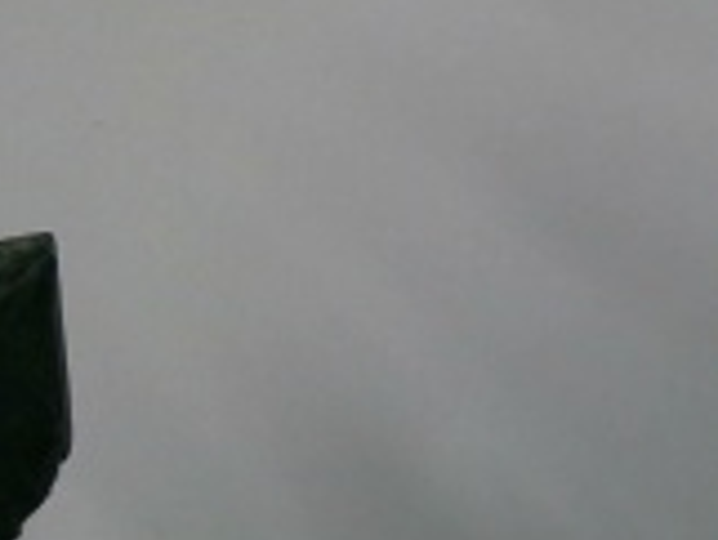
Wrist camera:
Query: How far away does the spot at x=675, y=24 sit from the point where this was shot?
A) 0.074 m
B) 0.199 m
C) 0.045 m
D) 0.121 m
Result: B)
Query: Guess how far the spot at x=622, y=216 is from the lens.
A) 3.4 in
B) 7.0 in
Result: B)
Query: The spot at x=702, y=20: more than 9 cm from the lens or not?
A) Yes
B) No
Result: A)
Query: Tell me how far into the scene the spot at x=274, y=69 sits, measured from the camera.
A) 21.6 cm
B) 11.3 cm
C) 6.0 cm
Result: A)
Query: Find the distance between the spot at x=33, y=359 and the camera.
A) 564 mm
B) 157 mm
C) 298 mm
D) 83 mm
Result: D)
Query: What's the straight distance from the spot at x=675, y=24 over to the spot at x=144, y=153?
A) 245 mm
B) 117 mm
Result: B)
